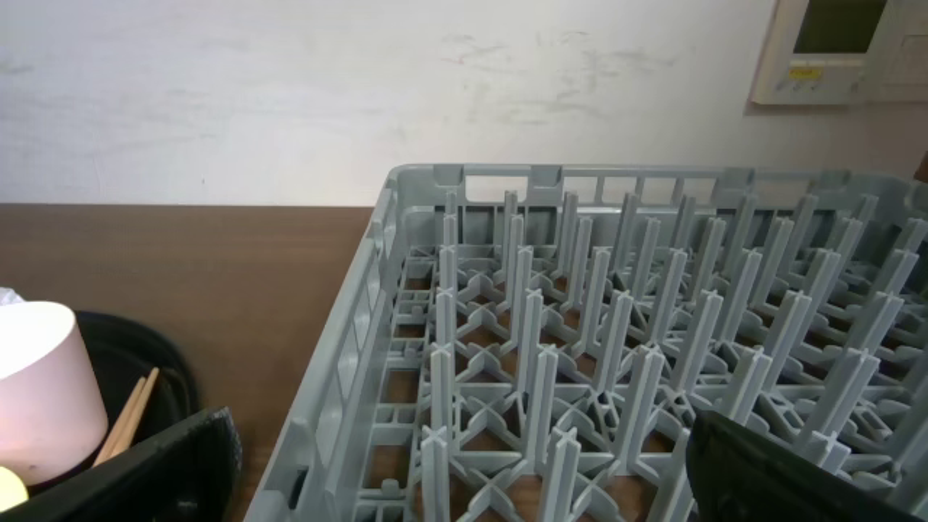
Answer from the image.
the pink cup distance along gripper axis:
11.6cm
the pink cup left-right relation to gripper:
Left
